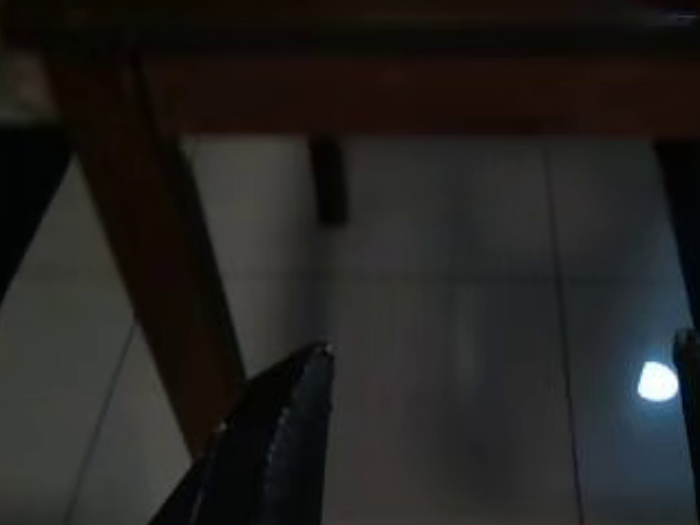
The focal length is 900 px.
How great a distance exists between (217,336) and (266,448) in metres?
0.435

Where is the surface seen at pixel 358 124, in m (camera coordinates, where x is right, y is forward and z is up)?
(0.004, 0.390, 0.060)

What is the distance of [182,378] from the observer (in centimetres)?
54.0

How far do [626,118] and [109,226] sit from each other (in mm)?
250

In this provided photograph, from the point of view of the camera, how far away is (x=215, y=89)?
38.5 cm

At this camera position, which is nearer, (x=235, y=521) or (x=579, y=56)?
(x=235, y=521)

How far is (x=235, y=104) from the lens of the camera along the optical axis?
0.391 metres

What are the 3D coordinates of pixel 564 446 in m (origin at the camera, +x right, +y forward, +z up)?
(0.228, 0.944, -0.196)

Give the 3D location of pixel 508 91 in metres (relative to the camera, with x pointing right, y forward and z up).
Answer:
(0.066, 0.368, 0.071)

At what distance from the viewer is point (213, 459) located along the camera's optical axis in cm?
8.7

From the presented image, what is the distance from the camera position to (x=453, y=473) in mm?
933

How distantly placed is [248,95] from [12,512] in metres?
0.713

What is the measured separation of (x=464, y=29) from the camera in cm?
35.5

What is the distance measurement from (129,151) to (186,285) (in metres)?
0.092

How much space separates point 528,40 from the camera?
1.158 ft

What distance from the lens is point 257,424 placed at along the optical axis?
9.0 centimetres

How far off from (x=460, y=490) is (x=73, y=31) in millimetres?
672

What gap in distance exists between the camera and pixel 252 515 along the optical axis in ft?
0.256

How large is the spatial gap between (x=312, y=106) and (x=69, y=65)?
0.101 meters
